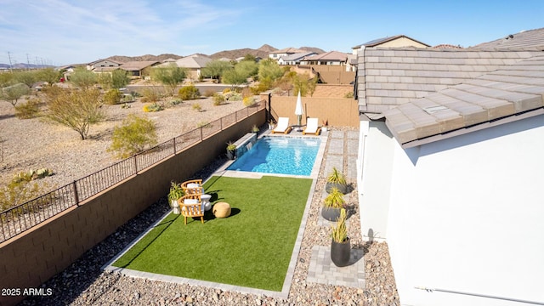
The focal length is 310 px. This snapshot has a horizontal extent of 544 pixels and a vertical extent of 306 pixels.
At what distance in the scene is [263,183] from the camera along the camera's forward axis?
14.1 metres

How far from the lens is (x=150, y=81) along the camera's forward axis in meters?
59.9

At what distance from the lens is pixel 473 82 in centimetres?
809

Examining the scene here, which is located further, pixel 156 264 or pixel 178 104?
pixel 178 104

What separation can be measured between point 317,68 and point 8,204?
59330 millimetres

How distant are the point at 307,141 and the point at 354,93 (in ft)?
27.0

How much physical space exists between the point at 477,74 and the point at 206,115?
22481 millimetres

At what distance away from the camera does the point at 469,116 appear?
4938 mm

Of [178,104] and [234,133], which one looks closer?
[234,133]

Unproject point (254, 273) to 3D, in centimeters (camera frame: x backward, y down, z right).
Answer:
(-794, 309, -45)

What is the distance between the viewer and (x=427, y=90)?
336 inches

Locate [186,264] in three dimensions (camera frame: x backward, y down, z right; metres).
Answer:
(-8.34, 3.02, -2.31)

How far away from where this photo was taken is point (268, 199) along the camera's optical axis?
12414 millimetres

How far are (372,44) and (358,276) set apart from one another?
203ft

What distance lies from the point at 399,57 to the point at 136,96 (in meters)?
40.6

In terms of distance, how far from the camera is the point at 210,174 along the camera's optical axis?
15.3 m

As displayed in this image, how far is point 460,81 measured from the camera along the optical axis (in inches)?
343

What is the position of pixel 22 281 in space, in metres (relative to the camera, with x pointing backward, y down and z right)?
(-6.95, 2.90, -5.62)

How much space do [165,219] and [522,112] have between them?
10.2 metres

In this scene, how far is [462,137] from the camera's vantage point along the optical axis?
5348 millimetres

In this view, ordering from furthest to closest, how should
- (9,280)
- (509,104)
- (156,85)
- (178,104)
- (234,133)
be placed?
(156,85) → (178,104) → (234,133) → (9,280) → (509,104)

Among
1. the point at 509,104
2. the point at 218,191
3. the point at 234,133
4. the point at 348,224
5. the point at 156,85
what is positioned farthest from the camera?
the point at 156,85

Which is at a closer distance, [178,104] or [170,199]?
[170,199]
